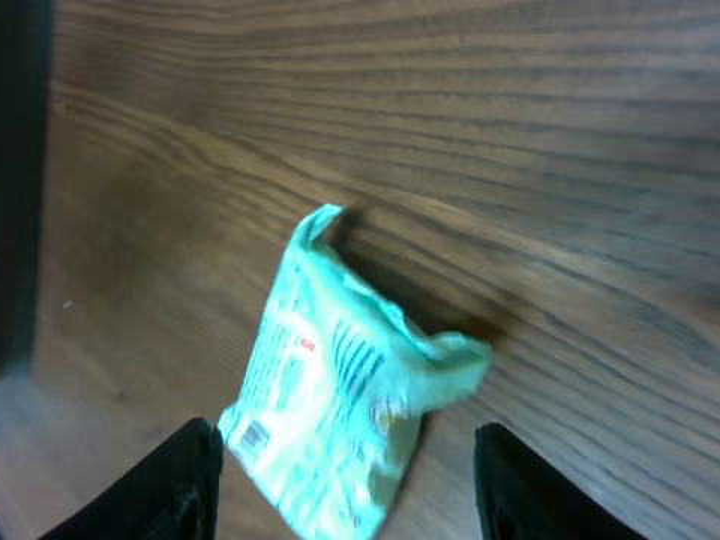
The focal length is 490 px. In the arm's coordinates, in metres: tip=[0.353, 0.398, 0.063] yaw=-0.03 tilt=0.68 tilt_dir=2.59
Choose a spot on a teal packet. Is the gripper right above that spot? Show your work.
Teal packet: at (341, 383)
Going straight down, the gripper lands at: (447, 387)
Error right in the image ≈ -0.033 m
Error up in the image ≈ -0.005 m
Image right, in the arm's axes = (cos(yaw), sin(yaw)) = (cos(-0.03), sin(-0.03)) = (1.000, -0.030)
Image up, in the arm's axes = (-sin(yaw), cos(yaw)) = (0.030, 1.000)
Move = error right · image right + error up · image up = -0.033 · (1.000, -0.030) + (-0.005) · (0.030, 1.000) = (-0.033, -0.004) m
Target = tip + move = (0.353, 0.398) + (-0.033, -0.004) = (0.320, 0.394) m
Length of the move = √((-0.033)² + (-0.004)²) = 0.033 m
Lined up (within 0.02 m)? 0.033 ≥ 0.02, so no
